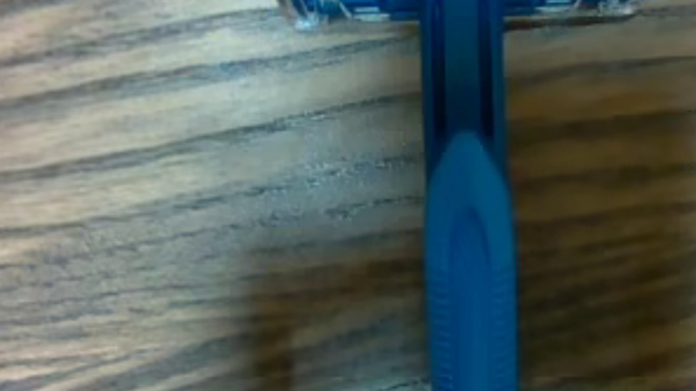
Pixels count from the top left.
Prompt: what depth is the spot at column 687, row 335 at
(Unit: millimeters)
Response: Around 98 millimeters.

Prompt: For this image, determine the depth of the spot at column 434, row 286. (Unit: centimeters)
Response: Around 8.3 centimeters.

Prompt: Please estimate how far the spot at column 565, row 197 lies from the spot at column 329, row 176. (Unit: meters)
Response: Around 0.031 meters.

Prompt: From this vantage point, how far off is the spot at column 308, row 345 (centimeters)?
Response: Around 10.8 centimeters.

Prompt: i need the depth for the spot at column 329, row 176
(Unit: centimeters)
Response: Around 10.2 centimeters.

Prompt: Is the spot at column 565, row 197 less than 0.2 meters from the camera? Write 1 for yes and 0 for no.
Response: 1

